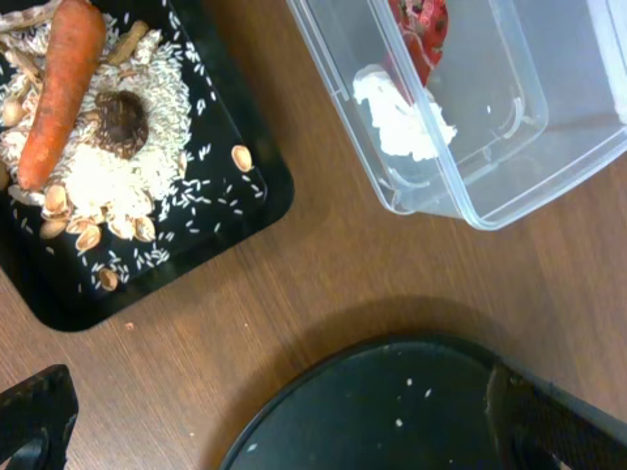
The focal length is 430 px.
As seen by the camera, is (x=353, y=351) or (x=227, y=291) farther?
(x=353, y=351)

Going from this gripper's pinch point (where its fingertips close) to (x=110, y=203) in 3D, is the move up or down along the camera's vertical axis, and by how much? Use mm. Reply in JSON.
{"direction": "up", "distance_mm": 56}

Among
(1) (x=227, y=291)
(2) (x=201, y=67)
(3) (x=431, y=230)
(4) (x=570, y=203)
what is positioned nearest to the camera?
(2) (x=201, y=67)

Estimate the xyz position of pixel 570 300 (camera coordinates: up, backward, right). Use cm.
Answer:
(-6.8, -45.0, 26.2)

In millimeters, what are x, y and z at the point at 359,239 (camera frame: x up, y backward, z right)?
(-4, -362, 38)

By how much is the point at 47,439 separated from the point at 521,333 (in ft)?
1.44

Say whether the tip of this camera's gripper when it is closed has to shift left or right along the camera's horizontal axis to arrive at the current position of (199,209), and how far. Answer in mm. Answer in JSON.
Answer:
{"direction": "left", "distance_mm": 78}

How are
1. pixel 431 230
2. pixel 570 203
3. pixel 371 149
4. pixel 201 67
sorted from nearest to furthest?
1. pixel 201 67
2. pixel 371 149
3. pixel 431 230
4. pixel 570 203

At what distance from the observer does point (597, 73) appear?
1.128 feet

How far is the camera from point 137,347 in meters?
0.31

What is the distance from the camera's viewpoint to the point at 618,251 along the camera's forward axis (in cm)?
46.7

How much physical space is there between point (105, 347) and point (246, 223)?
0.14m

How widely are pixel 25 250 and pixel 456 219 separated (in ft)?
1.14

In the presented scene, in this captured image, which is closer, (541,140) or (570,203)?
(541,140)

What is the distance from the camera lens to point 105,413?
302 millimetres

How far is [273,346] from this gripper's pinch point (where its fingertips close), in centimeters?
25.6

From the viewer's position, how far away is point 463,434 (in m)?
0.41

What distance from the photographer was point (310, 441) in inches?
14.01

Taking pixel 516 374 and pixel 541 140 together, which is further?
pixel 541 140

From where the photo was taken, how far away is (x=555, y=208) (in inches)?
17.06

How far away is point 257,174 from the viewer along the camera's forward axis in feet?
1.06

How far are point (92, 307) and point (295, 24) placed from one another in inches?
10.27

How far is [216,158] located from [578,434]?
28.2 centimetres

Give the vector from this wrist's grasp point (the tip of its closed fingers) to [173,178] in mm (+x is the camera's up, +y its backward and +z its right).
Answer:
(75, -205, -94)

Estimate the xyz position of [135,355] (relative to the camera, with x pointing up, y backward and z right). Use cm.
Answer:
(-9.0, -30.6, -13.3)

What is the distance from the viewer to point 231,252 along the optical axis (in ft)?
1.07

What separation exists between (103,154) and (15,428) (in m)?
0.24
